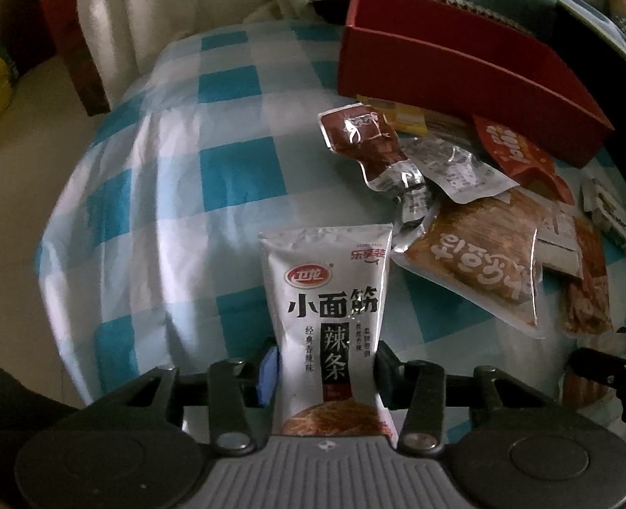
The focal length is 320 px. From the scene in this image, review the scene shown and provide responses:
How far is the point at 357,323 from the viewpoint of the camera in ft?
0.429

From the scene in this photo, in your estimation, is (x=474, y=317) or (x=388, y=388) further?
(x=474, y=317)

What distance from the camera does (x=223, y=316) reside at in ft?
0.557

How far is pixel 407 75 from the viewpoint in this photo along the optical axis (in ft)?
0.727

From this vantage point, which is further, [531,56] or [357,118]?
[531,56]

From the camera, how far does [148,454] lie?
0.048 m

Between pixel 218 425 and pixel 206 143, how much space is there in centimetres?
20.7

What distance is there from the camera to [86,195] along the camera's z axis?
0.209 m

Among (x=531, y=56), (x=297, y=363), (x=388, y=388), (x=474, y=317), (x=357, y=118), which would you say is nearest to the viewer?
(x=388, y=388)

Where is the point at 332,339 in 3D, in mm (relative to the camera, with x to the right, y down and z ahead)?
(8, 36, 131)

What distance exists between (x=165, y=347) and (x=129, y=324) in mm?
28

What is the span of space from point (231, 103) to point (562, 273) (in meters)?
0.295

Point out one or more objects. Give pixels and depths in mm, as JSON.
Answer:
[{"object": "blue-and-white checked cloth", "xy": [174, 180], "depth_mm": 203}, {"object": "white latiao packet", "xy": [330, 313], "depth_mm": 133}, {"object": "blue-checked tablecloth", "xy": [221, 176], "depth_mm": 207}]

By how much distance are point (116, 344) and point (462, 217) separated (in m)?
0.216

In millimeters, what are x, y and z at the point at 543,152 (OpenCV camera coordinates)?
(217, -101, 233)

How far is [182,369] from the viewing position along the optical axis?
15.5 centimetres

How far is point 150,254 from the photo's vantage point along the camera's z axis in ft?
0.588

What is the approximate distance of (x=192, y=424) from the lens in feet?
0.466
